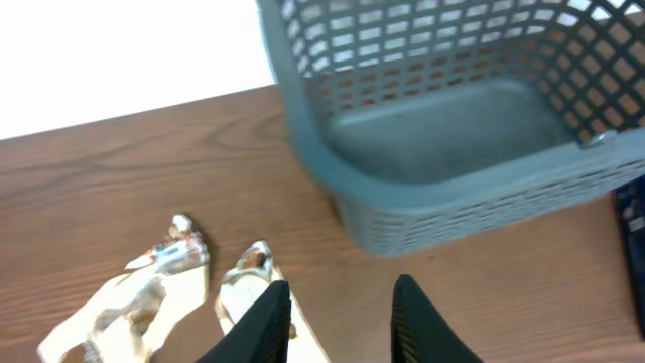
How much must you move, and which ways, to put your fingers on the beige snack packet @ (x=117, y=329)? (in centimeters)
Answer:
22.9 centimetres left, 23.2 centimetres down and 17.9 centimetres forward
